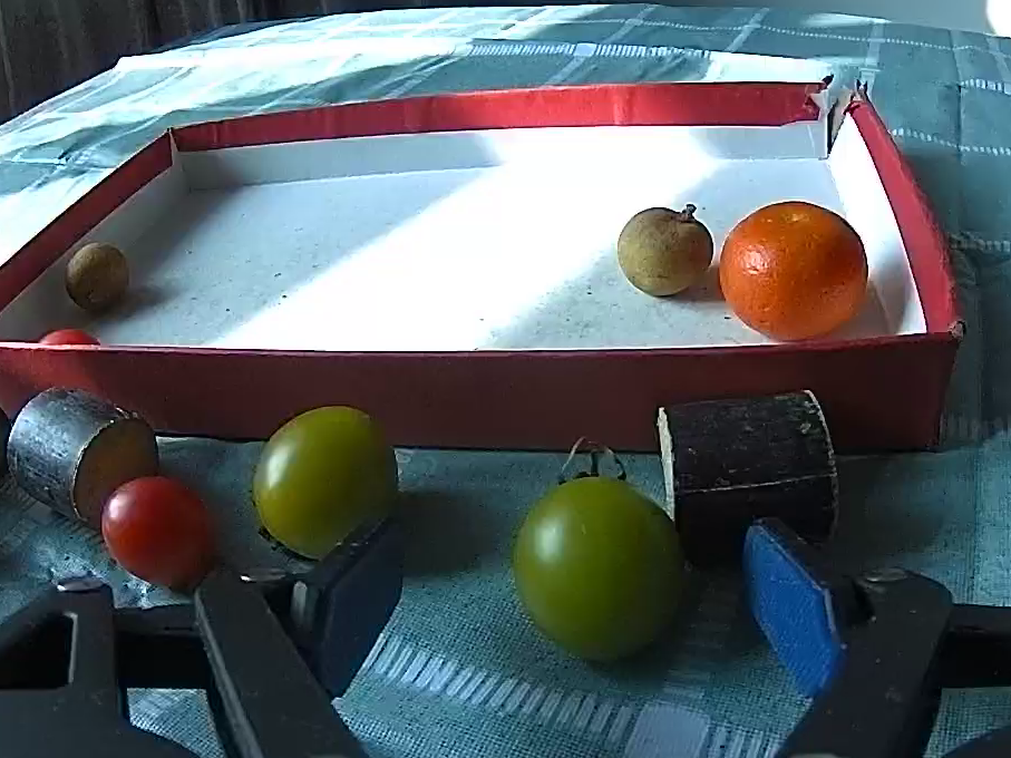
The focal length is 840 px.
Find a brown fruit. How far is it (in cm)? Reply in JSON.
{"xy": [666, 251], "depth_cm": 25.5}
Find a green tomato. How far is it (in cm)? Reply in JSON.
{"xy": [596, 553], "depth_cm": 14.7}
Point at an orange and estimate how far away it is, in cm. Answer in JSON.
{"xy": [795, 261], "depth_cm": 22.5}
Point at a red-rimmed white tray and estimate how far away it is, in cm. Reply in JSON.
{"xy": [411, 261], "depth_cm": 30.1}
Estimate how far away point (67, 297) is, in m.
0.30
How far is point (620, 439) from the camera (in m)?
0.20
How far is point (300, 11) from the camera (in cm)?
110.5
